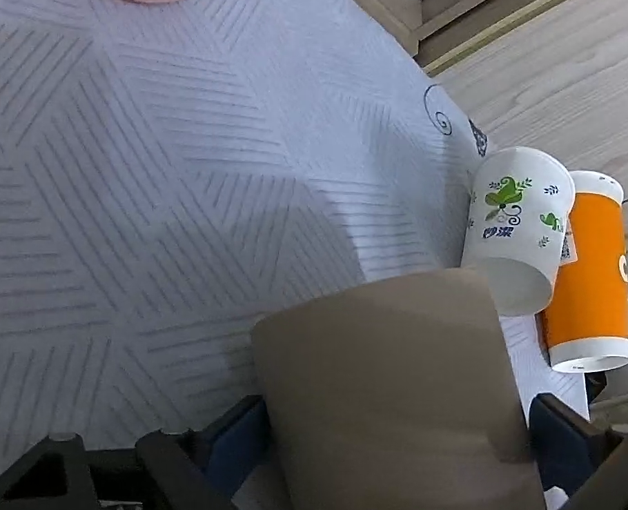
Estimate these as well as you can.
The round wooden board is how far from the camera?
I can't answer that: there isn't a round wooden board in the photo.
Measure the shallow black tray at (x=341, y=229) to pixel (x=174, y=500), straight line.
I can't tell, because I don't see any shallow black tray.
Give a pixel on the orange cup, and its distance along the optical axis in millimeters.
(x=593, y=272), 312 mm
